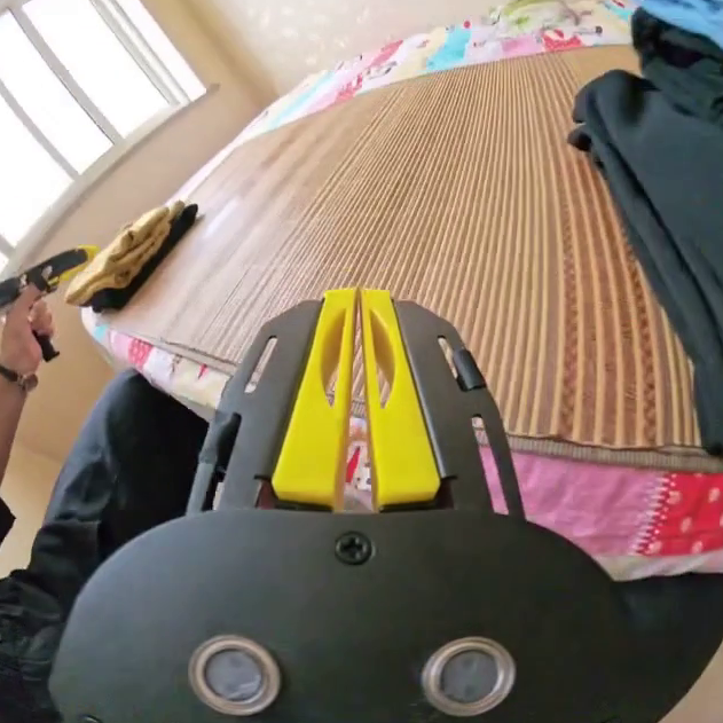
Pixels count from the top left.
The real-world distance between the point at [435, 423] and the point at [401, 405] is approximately 1.0 cm.
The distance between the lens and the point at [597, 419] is 17.3 cm.
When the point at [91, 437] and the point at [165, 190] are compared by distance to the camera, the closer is the point at [91, 437].
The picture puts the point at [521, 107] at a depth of 38.9 cm.
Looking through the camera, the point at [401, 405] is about 8.0 cm away.
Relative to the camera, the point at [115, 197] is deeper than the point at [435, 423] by 113.6 cm.
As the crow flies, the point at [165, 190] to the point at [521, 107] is 175.7 cm.
